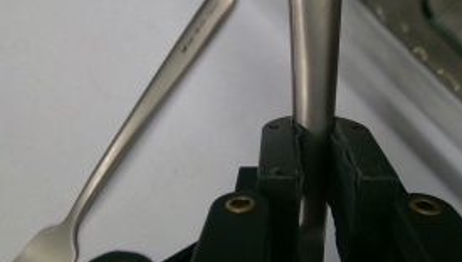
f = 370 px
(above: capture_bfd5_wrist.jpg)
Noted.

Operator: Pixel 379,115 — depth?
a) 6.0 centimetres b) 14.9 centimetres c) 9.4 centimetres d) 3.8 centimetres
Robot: b
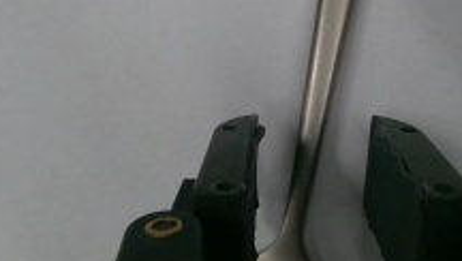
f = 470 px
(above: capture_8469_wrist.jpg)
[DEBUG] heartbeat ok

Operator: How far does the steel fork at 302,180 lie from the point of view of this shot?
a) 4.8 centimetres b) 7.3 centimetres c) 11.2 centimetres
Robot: c
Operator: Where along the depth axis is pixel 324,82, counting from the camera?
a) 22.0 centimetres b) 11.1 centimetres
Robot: b
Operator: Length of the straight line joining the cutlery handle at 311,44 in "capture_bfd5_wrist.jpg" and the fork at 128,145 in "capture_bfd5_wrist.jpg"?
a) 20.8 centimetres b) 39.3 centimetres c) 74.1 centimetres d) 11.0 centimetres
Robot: d
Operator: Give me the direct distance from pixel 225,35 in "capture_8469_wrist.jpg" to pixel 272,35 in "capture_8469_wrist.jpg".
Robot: 1.2 centimetres
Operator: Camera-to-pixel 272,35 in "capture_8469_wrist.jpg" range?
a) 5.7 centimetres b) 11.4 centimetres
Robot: b
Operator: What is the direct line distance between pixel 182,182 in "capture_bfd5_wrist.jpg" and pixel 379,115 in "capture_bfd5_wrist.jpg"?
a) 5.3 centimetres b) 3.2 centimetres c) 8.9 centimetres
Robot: c
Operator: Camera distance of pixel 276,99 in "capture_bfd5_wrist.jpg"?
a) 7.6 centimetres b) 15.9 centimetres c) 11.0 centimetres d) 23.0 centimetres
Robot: b
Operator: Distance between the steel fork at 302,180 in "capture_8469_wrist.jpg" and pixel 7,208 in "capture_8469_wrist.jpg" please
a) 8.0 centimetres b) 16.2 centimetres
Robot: a
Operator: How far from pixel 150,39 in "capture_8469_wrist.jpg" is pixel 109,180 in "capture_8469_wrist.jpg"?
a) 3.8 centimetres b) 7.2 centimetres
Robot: a
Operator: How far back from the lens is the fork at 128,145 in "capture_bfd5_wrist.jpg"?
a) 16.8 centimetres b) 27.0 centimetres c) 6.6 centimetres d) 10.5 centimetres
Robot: a
